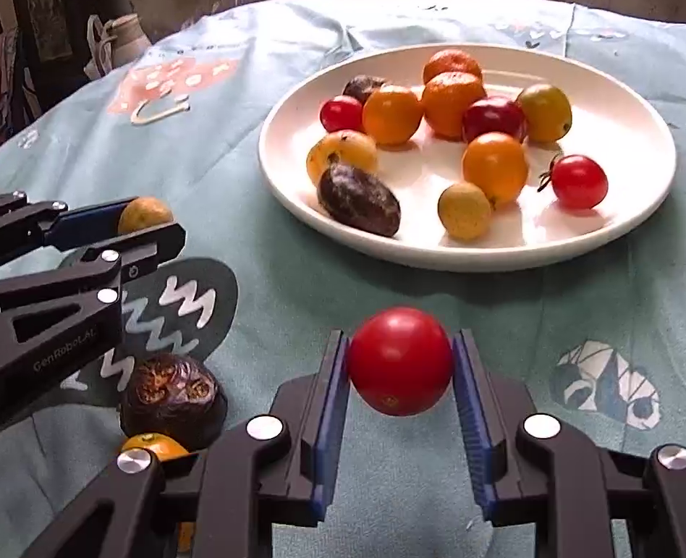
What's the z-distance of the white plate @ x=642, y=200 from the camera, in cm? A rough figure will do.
18 cm

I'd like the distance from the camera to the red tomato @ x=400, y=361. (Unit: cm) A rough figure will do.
11 cm

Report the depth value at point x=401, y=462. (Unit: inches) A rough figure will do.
6 in

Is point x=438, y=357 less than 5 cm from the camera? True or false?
False

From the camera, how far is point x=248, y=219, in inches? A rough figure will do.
10 in

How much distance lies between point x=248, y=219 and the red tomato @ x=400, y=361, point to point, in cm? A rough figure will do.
17 cm

